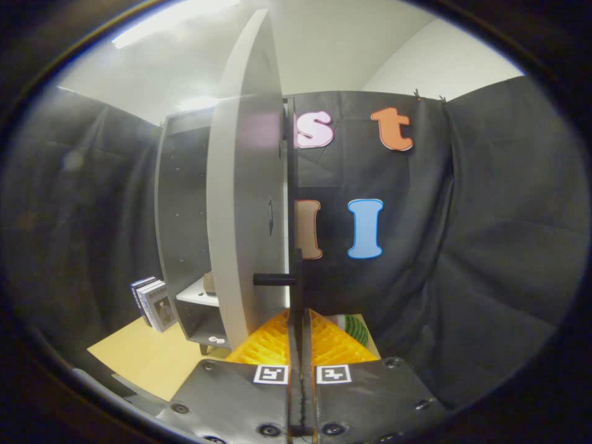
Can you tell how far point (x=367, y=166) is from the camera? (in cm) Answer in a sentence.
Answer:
The distance from the camera to point (x=367, y=166) is 81.9 centimeters.
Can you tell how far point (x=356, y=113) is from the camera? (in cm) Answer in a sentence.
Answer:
The distance from the camera to point (x=356, y=113) is 79.6 centimeters.
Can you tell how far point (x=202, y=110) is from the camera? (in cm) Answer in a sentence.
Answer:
The distance from the camera to point (x=202, y=110) is 42.0 centimeters.
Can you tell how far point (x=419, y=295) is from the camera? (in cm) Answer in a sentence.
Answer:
The distance from the camera to point (x=419, y=295) is 84.7 centimeters.
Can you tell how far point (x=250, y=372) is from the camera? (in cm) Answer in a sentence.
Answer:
The distance from the camera to point (x=250, y=372) is 5.9 centimeters.
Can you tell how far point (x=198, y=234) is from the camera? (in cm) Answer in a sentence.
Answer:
The distance from the camera to point (x=198, y=234) is 68.0 centimeters.
